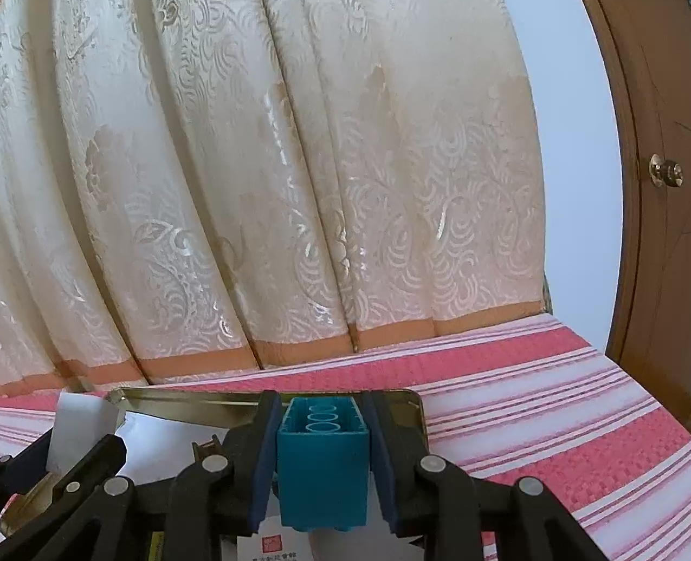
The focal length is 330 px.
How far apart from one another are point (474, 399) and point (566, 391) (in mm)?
95

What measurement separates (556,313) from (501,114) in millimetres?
340

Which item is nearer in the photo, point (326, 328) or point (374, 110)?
point (374, 110)

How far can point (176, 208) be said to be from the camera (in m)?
0.288

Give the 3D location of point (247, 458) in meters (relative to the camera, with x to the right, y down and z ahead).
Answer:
(-0.025, 0.047, 0.076)

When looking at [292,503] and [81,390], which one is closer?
[292,503]

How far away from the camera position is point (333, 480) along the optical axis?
0.309 ft

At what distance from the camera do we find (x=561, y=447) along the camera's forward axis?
0.194 m

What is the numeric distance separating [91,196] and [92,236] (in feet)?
0.159

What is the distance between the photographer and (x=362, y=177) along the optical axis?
0.289m

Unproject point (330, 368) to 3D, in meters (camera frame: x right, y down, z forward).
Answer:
(-0.016, 0.095, 0.353)

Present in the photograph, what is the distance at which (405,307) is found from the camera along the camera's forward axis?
1.176 feet

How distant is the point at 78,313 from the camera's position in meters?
0.305

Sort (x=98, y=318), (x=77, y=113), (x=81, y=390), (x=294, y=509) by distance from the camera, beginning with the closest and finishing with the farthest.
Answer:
(x=294, y=509)
(x=77, y=113)
(x=98, y=318)
(x=81, y=390)

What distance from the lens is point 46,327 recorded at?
0.334 metres

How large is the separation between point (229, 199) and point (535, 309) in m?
0.393

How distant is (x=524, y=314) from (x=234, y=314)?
358 mm

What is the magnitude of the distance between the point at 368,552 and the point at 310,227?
0.271 m

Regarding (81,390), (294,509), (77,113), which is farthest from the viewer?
(81,390)

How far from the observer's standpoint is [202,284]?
0.321 meters

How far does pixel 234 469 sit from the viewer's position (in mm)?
71

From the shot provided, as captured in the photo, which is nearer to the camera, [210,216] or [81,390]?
[210,216]

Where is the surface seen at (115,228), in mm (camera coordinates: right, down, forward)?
(-242, -62, 292)
